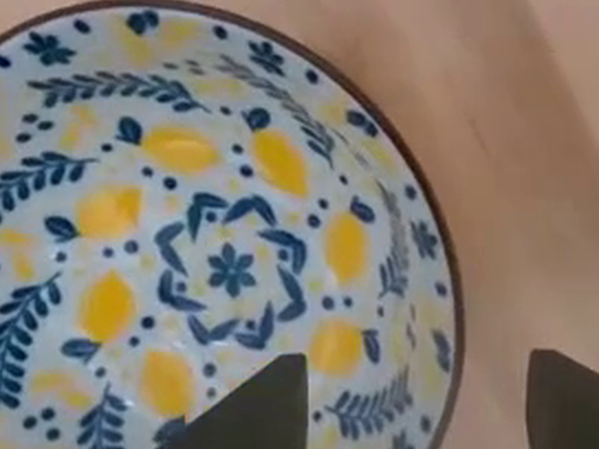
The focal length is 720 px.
Input: Estimate the distance that separates the spot at (29, 199) and the spot at (82, 53). Report lengths in metres. Digits only.
Output: 0.046
Input: Estimate the distance between the camera and the spot at (529, 69). Report lengths in metres. Digits only.
Output: 0.163
Input: How far is the spot at (338, 201) from me, looking through this camera in metres? Digits only.
Output: 0.165
Input: If you measured from the camera, would the spot at (82, 53) or the spot at (309, 348) be closer?
Output: spot at (82, 53)
Input: Checking: how far is the spot at (485, 56) from my camera right now in metres? Digits only.
Output: 0.166
Input: depth of the spot at (260, 190)
Report lengths in metres. Digits only.
Output: 0.176
